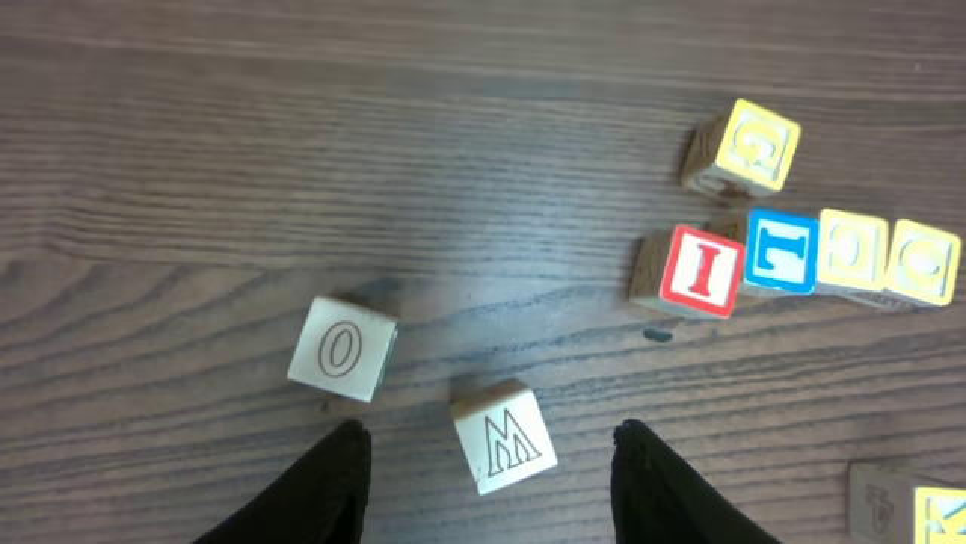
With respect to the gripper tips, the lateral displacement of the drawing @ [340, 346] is 4.9 cm left.
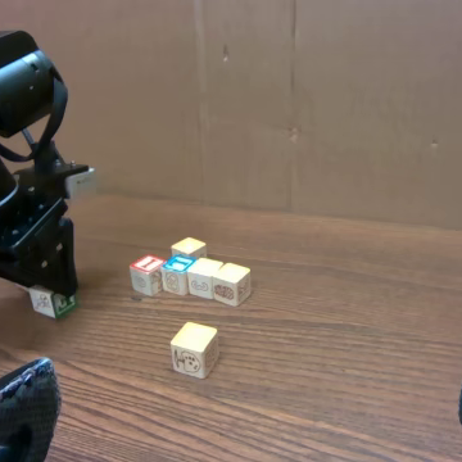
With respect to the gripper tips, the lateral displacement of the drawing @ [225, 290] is 3.5 cm left.
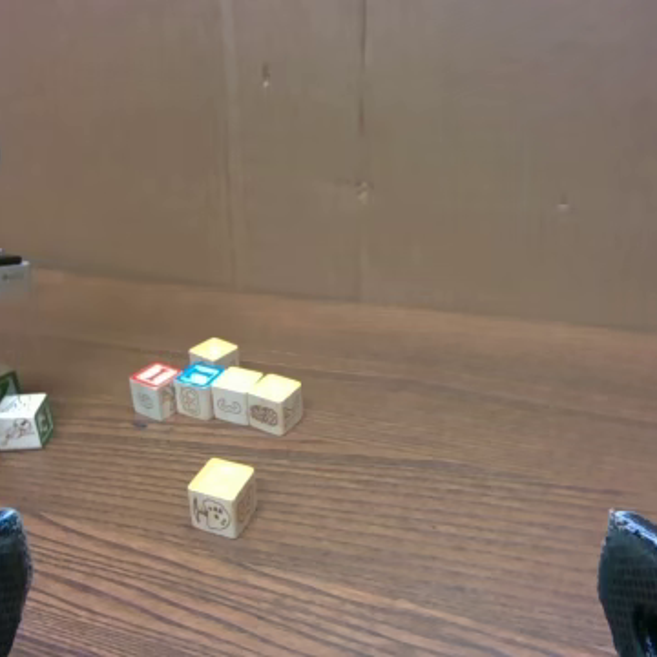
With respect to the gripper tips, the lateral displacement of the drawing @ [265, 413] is 3.5 cm left.
